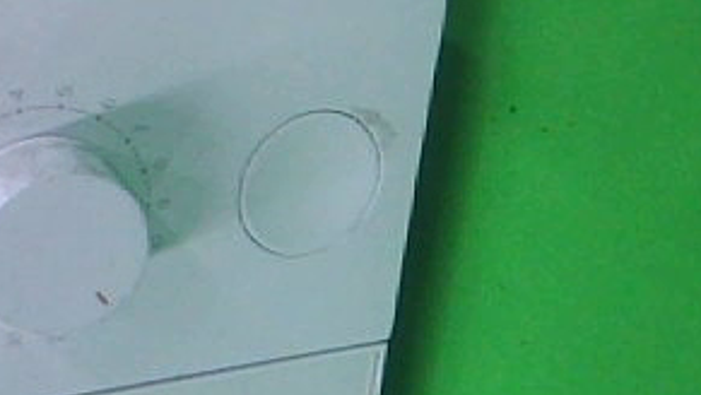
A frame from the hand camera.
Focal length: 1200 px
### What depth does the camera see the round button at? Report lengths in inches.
10.1 inches

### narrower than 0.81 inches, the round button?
no

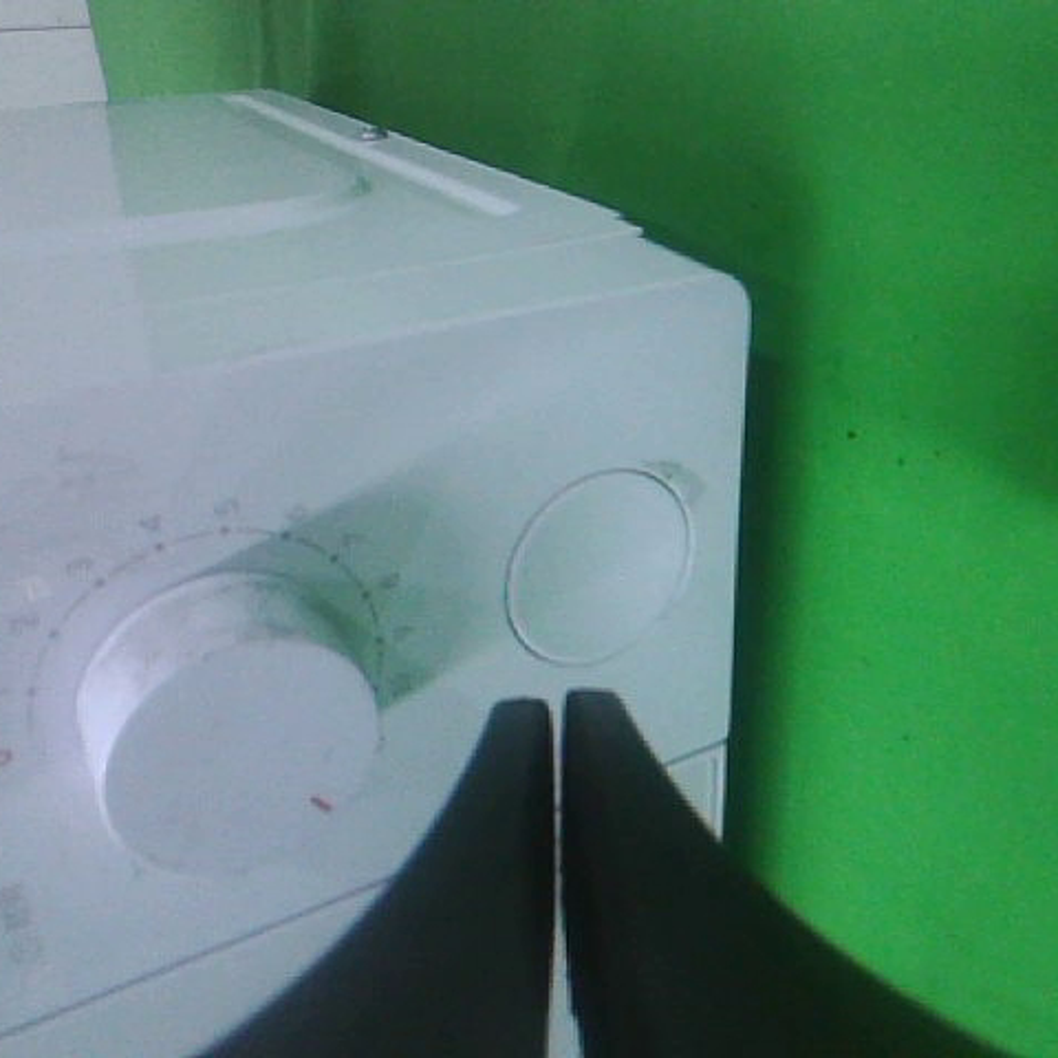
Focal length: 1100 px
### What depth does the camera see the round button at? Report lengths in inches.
6.7 inches

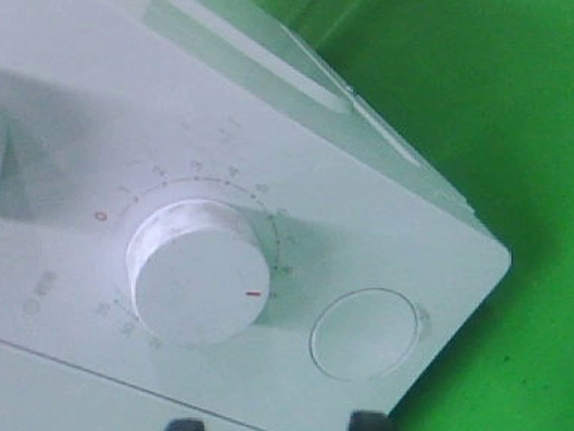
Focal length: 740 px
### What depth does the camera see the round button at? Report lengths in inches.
9.1 inches

